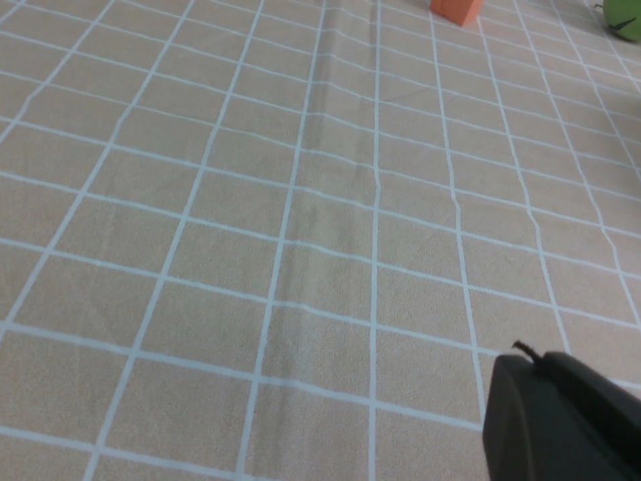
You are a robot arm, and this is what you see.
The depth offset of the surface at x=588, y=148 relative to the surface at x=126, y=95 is 0.112 m.
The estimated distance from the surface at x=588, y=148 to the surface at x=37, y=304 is 0.395 m.
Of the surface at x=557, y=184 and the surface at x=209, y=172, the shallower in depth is the surface at x=209, y=172.
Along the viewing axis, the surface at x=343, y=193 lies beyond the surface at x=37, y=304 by 0.106 m.
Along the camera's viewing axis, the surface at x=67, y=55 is 0.360 m out.
